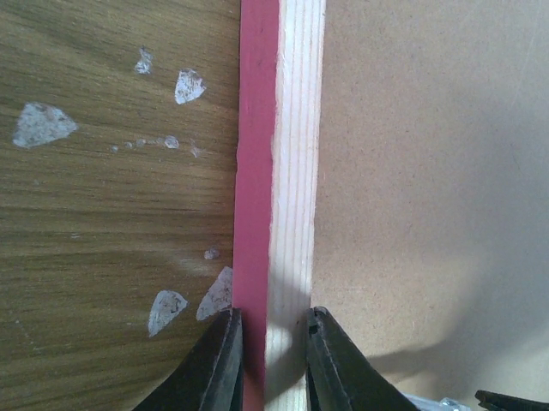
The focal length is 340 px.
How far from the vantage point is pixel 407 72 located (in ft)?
0.403

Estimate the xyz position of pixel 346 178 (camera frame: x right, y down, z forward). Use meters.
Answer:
(0.024, -0.010, 0.111)

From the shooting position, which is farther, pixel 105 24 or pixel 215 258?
pixel 215 258

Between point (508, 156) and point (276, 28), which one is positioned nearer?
point (276, 28)

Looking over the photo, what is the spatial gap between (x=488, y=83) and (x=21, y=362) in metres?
0.194

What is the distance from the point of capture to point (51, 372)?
0.246ft

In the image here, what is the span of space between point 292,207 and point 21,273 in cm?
6.1

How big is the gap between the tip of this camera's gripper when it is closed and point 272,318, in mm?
13

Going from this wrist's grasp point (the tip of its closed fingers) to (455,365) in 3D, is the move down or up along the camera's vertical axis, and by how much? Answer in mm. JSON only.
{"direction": "down", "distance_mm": 41}

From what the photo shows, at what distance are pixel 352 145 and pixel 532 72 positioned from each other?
136mm

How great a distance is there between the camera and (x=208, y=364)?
64mm

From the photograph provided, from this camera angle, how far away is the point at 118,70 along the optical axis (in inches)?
3.02

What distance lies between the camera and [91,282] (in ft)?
0.255

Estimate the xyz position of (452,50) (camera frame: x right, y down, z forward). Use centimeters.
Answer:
(7.3, -6.5, 13.6)

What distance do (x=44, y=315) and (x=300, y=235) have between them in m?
0.061

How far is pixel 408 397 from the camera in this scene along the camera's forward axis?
0.459 feet

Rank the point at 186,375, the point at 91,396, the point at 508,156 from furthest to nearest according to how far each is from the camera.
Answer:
the point at 508,156
the point at 91,396
the point at 186,375

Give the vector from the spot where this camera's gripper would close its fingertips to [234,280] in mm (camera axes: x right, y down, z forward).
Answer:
(-12, -14, 0)

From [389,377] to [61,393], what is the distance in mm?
113

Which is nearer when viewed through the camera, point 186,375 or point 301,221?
point 186,375

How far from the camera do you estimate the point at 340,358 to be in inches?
2.58

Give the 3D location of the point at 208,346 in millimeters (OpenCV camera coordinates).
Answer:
(-14, 29, 71)

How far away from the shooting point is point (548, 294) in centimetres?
22.0

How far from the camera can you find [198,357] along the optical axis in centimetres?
6.6

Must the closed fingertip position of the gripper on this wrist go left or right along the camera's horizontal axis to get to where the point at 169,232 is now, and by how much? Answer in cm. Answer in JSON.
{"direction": "left", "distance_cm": 2.8}

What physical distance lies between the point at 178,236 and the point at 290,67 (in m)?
0.051

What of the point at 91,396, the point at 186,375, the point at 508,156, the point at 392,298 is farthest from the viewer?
the point at 508,156
